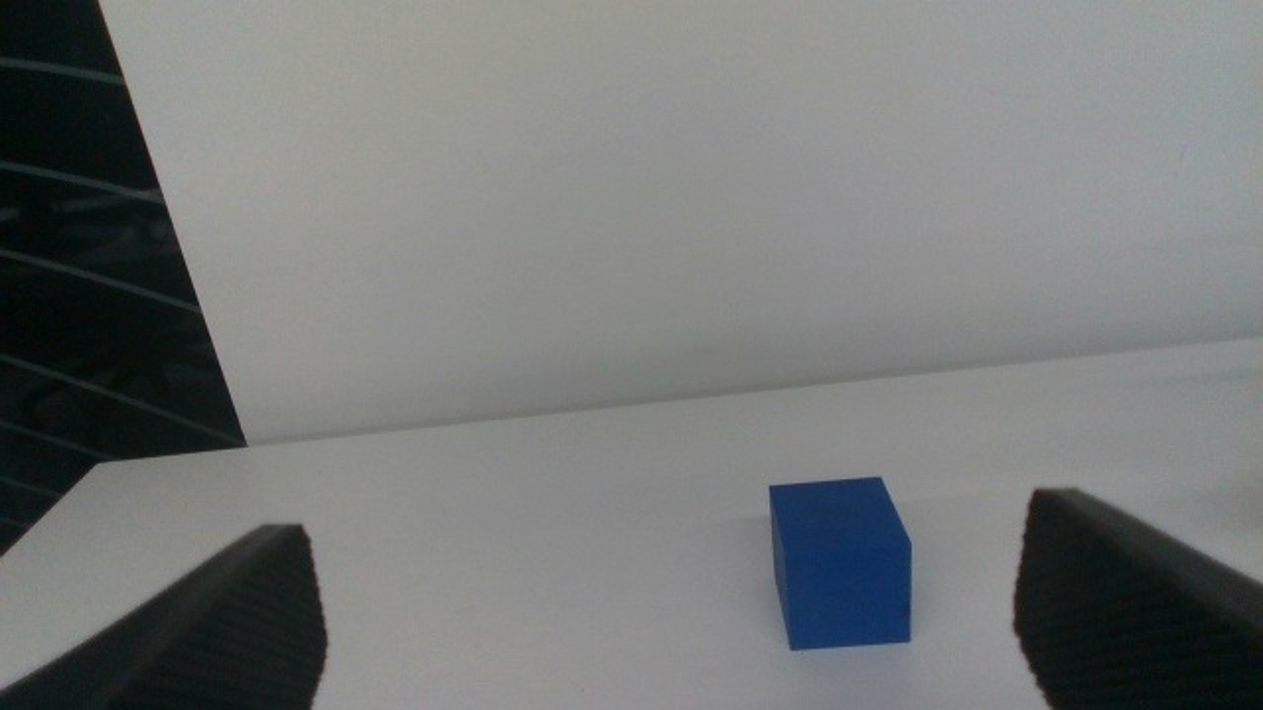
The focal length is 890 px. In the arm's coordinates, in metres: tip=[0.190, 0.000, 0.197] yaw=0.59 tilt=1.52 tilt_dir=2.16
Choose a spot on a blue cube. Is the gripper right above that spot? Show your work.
Blue cube: pixel (841, 563)
Going straight down, the gripper lands: below the picture
Gap right in the picture ≈ 0.066 m
Gap up in the picture ≈ 0.189 m
Picture right, in the arm's axes = (cos(yaw), sin(yaw)) = (cos(0.59), sin(0.59)) = (0.831, 0.556)
Picture up, in the arm's axes = (-sin(yaw), cos(yaw)) = (-0.556, 0.831)
Move = gap right · picture right + gap up · picture up = 0.066 · (0.831, 0.556) + 0.189 · (-0.556, 0.831) = (-0.050, 0.194) m
Goal = tip + move = (0.190, 0.000) + (-0.050, 0.194) = (0.140, 0.194) m
Length of the move = √((-0.050)² + 0.194²) = 0.200 m
Lined up (within 0.02 m)? 0.200 ≥ 0.02, so no
